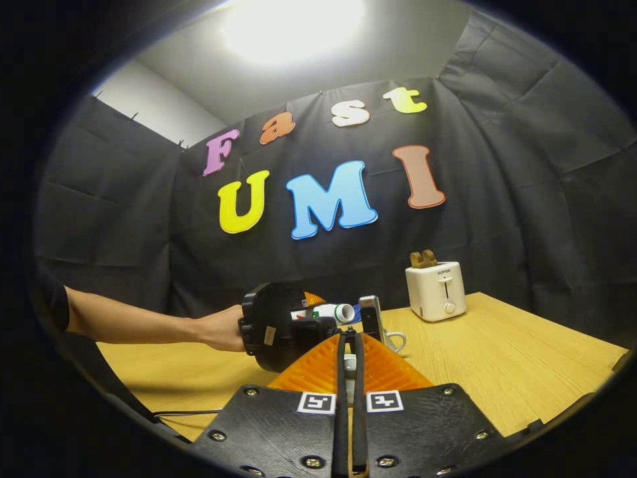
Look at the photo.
300 cm: is point x=196, y=153 farther than that from the camera? Return JSON. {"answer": false}
200 cm: is point x=331, y=193 farther than that from the camera? Return JSON. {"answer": false}
140 cm: is point x=471, y=178 farther than that from the camera? Return JSON. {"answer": false}
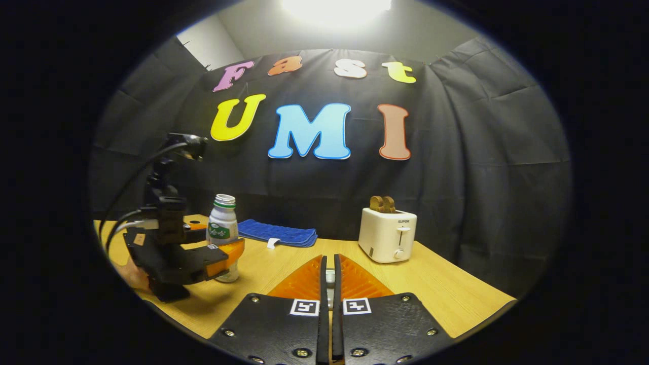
30 cm: is point x=434, y=169 farther than that from the camera? Return JSON. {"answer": true}
44 cm: is point x=313, y=177 farther than that from the camera? Return JSON. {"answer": true}
40 cm: is point x=210, y=226 farther than that from the camera? Return JSON. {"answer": false}
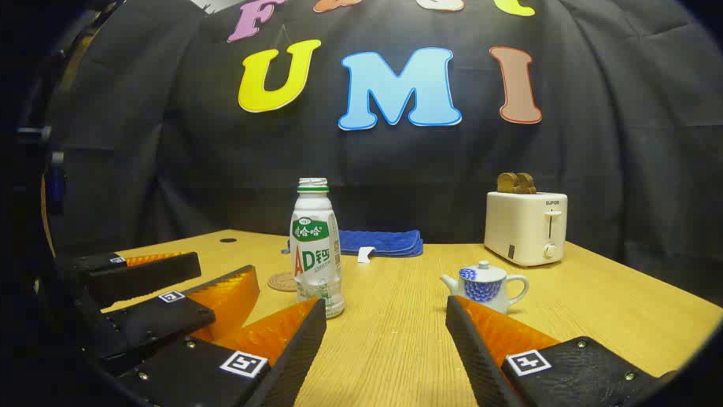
30 cm: is point x=244, y=136 farther than that from the camera? Return JSON. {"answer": true}
40 cm: is point x=454, y=136 farther than that from the camera? Return JSON. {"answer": true}
100 cm: is point x=385, y=120 farther than that from the camera? Return JSON. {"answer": false}
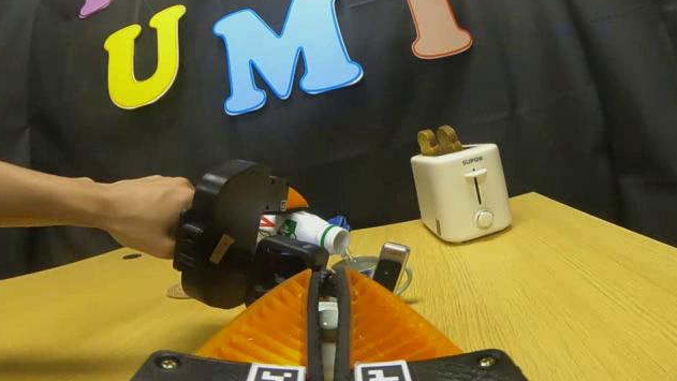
91 cm: is point x=483, y=35 farther than that from the camera? Return JSON. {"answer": false}
50 cm: is point x=506, y=337 farther than that from the camera? Return JSON. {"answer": false}
200 cm: is point x=296, y=68 farther than that from the camera? Return JSON. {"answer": false}
